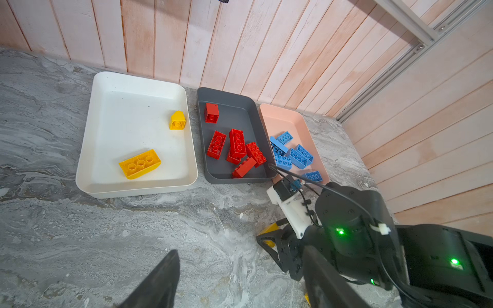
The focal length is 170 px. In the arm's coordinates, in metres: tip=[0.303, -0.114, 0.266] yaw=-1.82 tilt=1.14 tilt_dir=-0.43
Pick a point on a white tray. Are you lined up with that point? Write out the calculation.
White tray: pixel (134, 104)
Spot straight below the gripper: (180, 285)
Error right in the image ≈ -0.174 m
Error up in the image ≈ 0.331 m
Image right, in the arm's axes = (cos(yaw), sin(yaw)) = (cos(-1.82), sin(-1.82)) = (-0.247, -0.969)
Image up, in the arm's axes = (-sin(yaw), cos(yaw)) = (0.969, -0.247)
Move = error right × image right + error up × image up = -0.174 × (-0.247, -0.969) + 0.331 × (0.969, -0.247) = (0.364, 0.087) m
New position = tip + move = (0.303, -0.114) + (0.364, 0.087) = (0.667, -0.027) m
Length of the move = √(0.364² + 0.087²) = 0.374 m
Lined up (within 0.02 m)? 0.374 ≥ 0.02, so no
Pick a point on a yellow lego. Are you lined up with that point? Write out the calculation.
Yellow lego: pixel (137, 166)
Spot straight below the gripper: (180, 285)
Error right in the image ≈ -0.116 m
Error up in the image ≈ 0.172 m
Image right, in the arm's axes = (cos(yaw), sin(yaw)) = (cos(-1.82), sin(-1.82)) = (-0.247, -0.969)
Image up, in the arm's axes = (-sin(yaw), cos(yaw)) = (0.969, -0.247)
Move = error right × image right + error up × image up = -0.116 × (-0.247, -0.969) + 0.172 × (0.969, -0.247) = (0.195, 0.070) m
New position = tip + move = (0.303, -0.114) + (0.195, 0.070) = (0.498, -0.044) m
Length of the move = √(0.195² + 0.070²) = 0.207 m
Lined up (within 0.02 m)? 0.207 ≥ 0.02, so no
